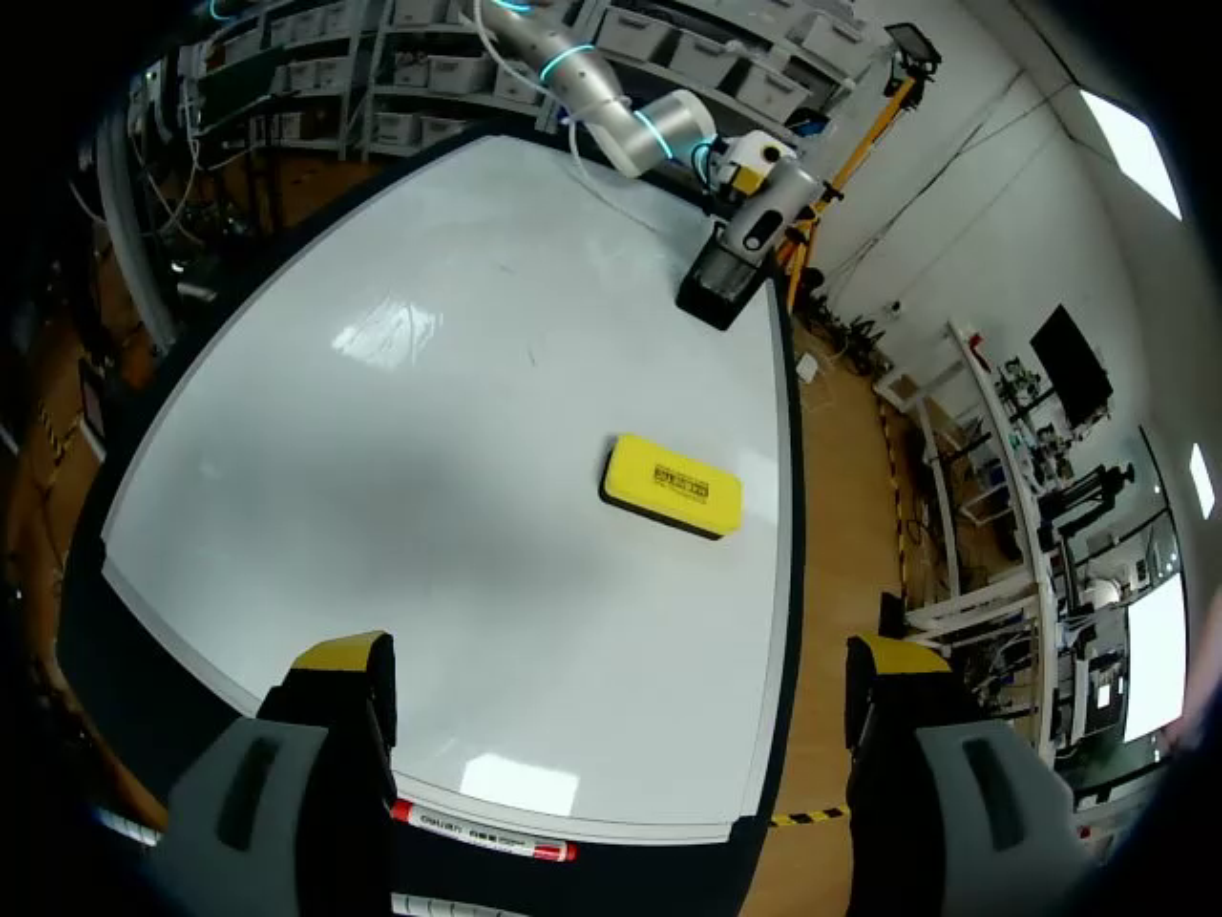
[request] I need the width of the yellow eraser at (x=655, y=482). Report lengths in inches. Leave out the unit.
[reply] 2.2
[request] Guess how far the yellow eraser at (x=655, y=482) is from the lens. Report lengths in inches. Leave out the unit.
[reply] 11.4
